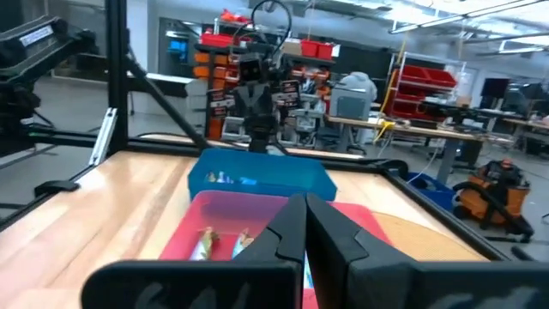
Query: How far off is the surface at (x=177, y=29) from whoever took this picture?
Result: About 14.3 ft
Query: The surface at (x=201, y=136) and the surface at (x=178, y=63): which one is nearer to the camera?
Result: The surface at (x=201, y=136)
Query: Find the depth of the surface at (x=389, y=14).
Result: About 14.9 ft
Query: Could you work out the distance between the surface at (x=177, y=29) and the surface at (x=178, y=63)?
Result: About 1.7 ft
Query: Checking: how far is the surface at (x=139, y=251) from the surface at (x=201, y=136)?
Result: About 1.3 ft
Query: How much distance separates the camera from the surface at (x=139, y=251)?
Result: About 1.2 ft
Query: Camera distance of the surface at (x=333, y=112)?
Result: About 7.6 ft
